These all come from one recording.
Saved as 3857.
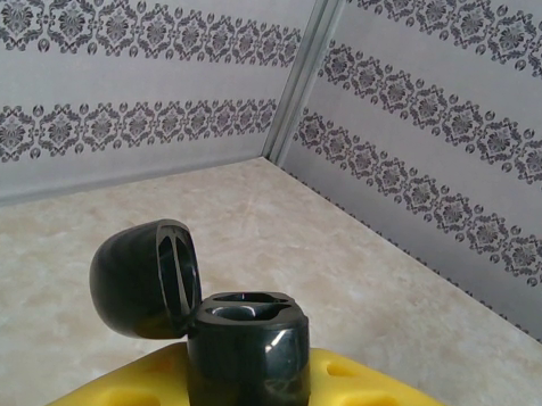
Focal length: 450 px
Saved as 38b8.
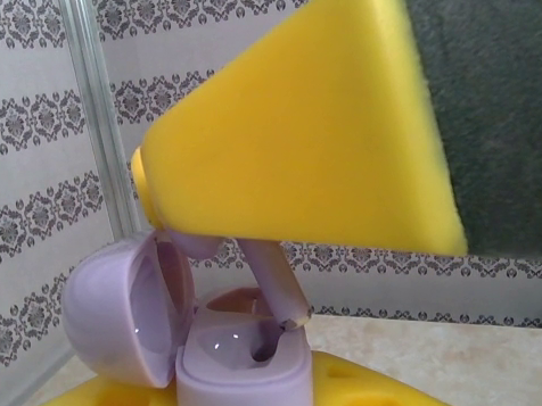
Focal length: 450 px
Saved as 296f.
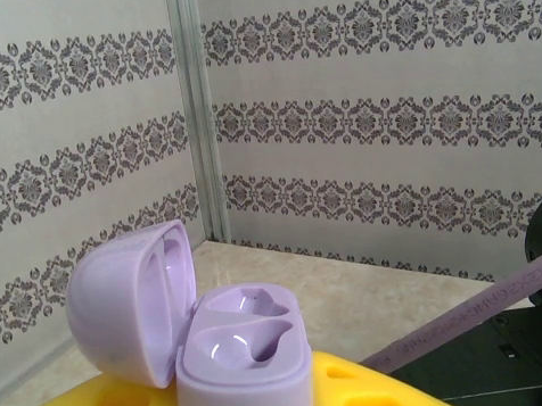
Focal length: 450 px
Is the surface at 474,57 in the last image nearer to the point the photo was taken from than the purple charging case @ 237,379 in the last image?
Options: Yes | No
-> No
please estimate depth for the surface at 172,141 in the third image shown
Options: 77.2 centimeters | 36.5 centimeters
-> 77.2 centimeters
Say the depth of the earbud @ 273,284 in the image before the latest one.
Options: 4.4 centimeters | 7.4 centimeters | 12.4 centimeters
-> 7.4 centimeters
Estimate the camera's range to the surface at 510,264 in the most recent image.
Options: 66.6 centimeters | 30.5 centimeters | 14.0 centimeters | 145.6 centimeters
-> 66.6 centimeters
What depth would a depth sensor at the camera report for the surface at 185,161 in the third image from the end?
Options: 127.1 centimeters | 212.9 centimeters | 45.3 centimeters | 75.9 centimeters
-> 75.9 centimeters
